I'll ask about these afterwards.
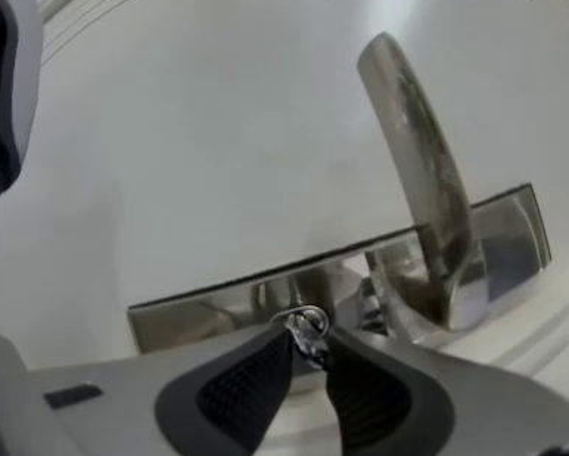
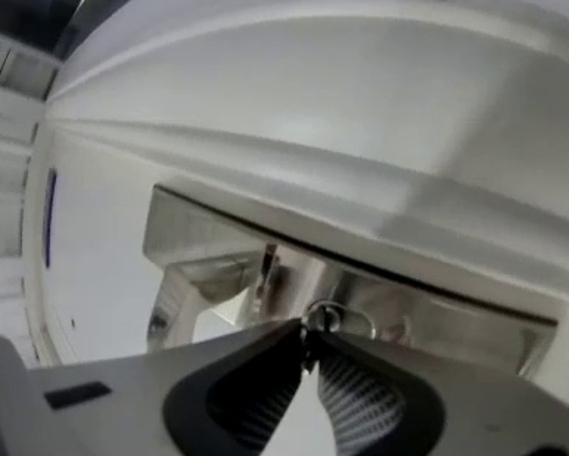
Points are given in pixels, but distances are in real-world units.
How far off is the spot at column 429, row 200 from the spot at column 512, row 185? 34 mm.
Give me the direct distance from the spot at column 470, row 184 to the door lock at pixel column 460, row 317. 68 mm.
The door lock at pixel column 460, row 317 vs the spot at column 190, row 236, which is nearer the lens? The door lock at pixel column 460, row 317.
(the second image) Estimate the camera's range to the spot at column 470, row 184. 67 mm.
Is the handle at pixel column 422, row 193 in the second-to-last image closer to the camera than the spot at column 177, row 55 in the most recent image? Yep.
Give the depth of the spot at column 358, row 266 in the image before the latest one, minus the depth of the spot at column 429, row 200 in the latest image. 46 mm.
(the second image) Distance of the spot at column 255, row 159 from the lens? 114 mm.
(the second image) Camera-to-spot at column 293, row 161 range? 103 mm.
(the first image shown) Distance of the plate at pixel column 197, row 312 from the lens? 136 mm.
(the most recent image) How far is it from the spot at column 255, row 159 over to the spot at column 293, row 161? 23 mm.
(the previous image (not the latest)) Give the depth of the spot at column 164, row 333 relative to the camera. 139 mm.
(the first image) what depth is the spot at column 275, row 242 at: 141 mm.
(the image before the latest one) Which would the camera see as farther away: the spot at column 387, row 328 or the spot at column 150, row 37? The spot at column 150, row 37.
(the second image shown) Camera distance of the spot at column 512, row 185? 58 mm.
